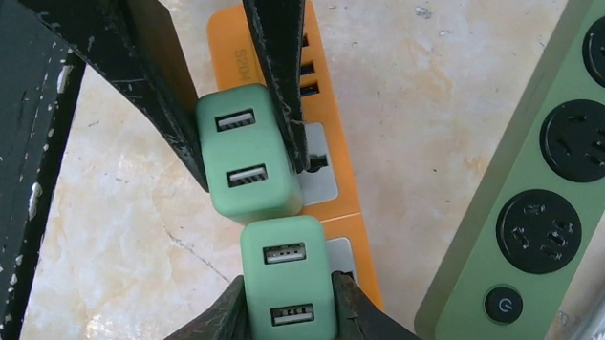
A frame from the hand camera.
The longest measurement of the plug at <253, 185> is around 0.04m.
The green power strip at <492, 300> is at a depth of 0.17m.
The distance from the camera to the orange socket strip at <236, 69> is 0.18m.
